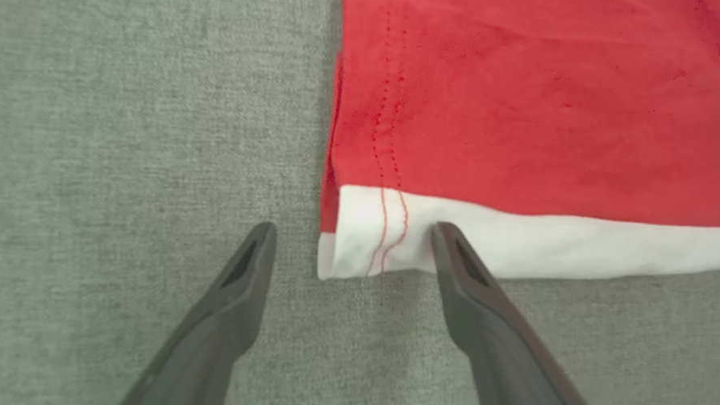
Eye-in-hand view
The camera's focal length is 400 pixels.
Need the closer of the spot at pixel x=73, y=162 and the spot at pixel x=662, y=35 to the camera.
the spot at pixel x=73, y=162
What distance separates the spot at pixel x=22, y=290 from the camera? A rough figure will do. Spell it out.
nine centimetres
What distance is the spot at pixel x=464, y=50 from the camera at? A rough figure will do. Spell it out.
twelve centimetres
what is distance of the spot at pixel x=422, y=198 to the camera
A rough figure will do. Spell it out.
eleven centimetres
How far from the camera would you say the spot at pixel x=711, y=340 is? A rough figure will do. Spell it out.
fourteen centimetres
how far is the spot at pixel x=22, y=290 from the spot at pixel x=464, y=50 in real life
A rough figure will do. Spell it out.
thirteen centimetres
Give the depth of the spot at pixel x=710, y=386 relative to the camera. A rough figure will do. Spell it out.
fourteen centimetres
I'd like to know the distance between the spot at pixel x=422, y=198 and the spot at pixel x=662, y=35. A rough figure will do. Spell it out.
twelve centimetres
